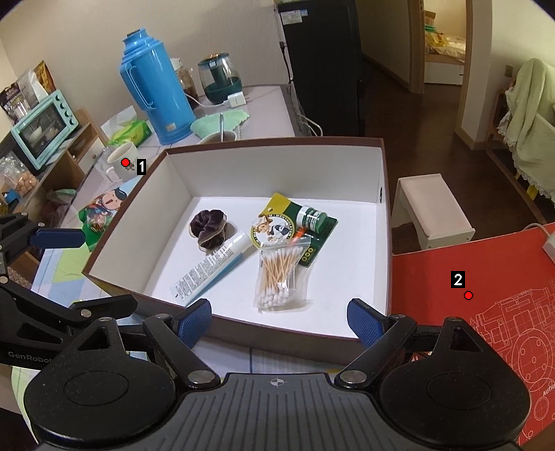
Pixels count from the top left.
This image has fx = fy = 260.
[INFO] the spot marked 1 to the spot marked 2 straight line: 76.2 centimetres
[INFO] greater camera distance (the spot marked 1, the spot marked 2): the spot marked 1
